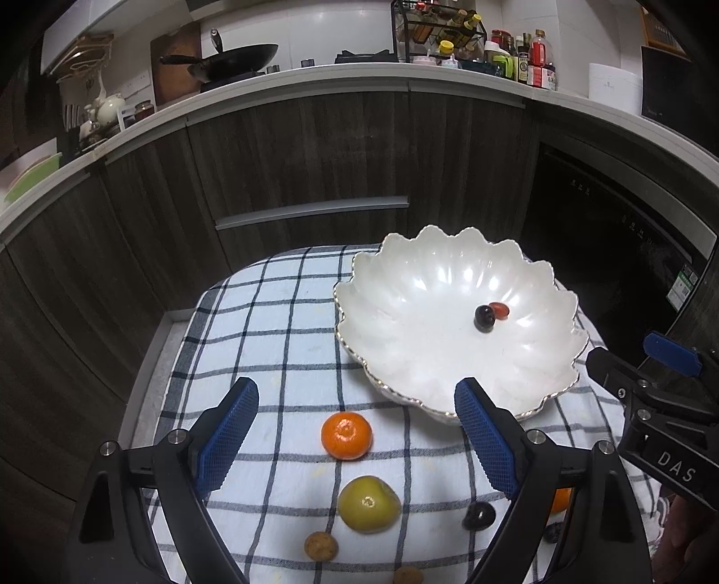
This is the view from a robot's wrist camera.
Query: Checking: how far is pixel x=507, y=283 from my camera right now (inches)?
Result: 13.3
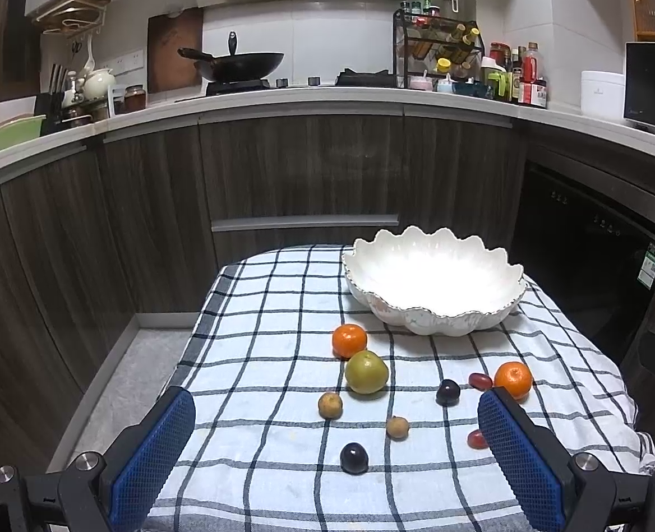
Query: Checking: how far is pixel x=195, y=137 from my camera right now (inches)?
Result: 35.5
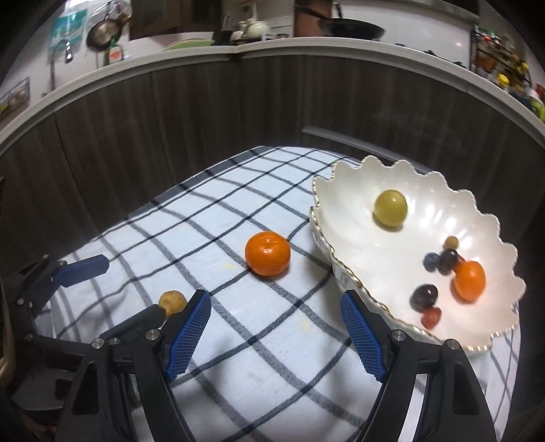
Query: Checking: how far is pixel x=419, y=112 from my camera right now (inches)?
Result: 18.3
